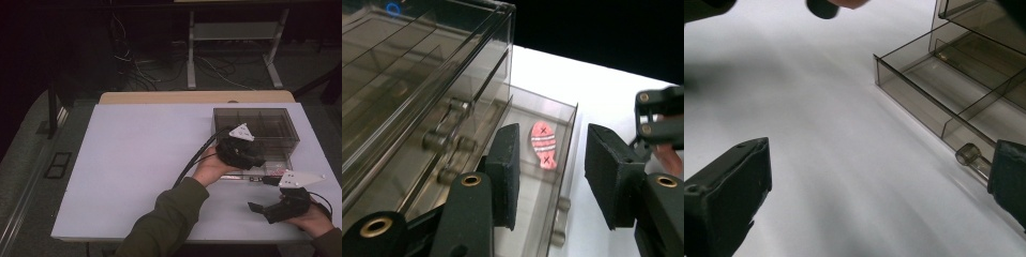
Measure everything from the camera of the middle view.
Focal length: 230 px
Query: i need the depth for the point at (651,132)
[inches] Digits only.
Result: 5.0
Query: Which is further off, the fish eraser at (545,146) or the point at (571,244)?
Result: fish eraser at (545,146)
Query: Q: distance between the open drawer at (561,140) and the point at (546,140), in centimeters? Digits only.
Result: 1.6
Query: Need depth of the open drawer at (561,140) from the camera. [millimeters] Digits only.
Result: 228
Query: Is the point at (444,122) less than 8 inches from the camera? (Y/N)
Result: Y
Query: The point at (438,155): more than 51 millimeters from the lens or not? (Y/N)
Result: Y
